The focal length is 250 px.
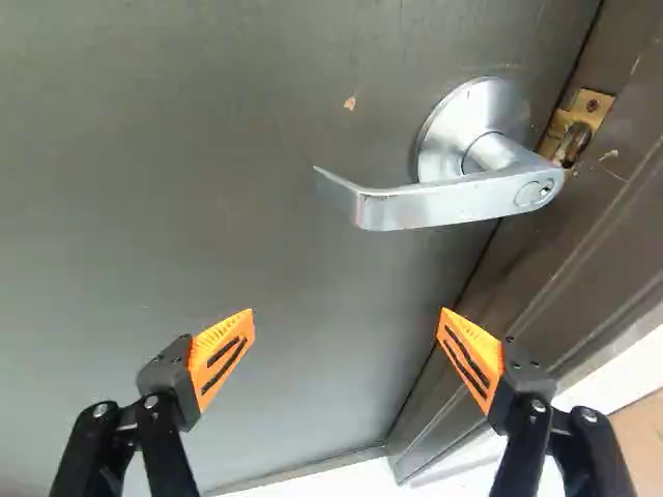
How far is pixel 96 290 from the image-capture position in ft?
0.763

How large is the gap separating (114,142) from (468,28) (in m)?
0.258

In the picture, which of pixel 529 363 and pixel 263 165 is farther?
pixel 263 165

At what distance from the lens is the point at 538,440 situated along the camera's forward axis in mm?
90

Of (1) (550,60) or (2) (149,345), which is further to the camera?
(2) (149,345)

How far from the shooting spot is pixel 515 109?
0.206 m

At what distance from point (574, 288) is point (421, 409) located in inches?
15.78

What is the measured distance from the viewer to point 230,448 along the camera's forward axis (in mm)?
495

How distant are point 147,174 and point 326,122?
0.459ft

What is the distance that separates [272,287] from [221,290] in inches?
2.09

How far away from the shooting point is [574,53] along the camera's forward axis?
189 millimetres

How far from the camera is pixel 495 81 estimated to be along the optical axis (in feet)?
0.629

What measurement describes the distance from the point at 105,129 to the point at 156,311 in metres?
0.177

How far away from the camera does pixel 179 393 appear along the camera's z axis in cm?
11.1

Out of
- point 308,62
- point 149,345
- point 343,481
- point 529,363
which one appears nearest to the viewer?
point 529,363

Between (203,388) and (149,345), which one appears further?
(149,345)

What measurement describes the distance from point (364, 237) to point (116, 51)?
0.218 meters

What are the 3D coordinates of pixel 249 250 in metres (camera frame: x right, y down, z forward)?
(-0.088, -0.008, 0.241)

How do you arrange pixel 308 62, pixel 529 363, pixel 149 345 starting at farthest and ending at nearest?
pixel 149 345 → pixel 308 62 → pixel 529 363

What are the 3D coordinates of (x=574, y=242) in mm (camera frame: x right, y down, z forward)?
(176, -11, 183)

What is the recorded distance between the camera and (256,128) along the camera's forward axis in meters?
0.182

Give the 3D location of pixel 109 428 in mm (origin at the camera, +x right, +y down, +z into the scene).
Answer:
(-92, 68, 96)

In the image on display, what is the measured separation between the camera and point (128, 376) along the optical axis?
1.022ft
